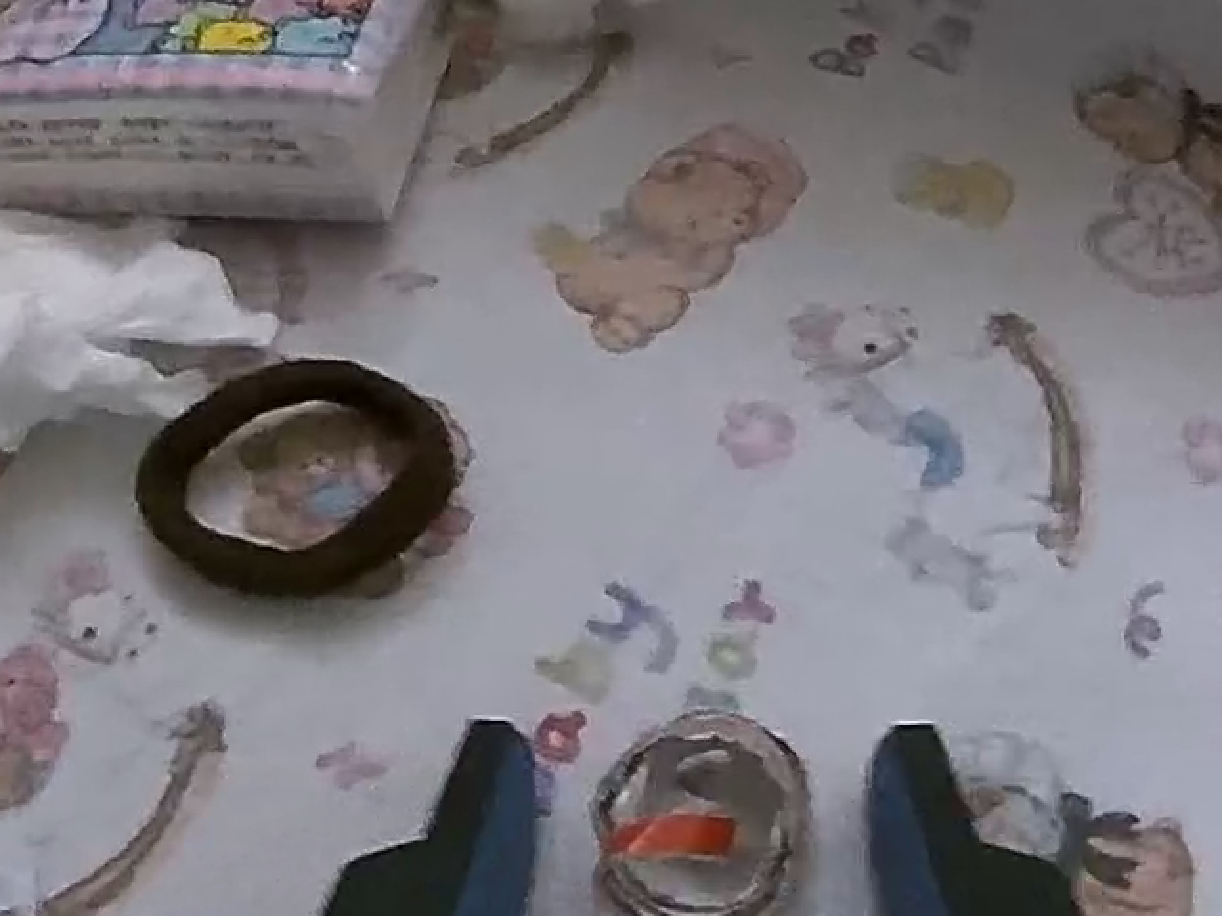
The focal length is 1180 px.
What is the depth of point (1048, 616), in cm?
14.3
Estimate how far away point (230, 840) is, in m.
0.124
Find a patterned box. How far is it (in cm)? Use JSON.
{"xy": [167, 67], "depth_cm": 14.9}
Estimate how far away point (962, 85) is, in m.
0.195
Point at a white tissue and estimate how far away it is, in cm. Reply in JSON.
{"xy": [18, 318], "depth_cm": 13.7}
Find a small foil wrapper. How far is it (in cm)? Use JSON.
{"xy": [698, 809], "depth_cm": 11.6}
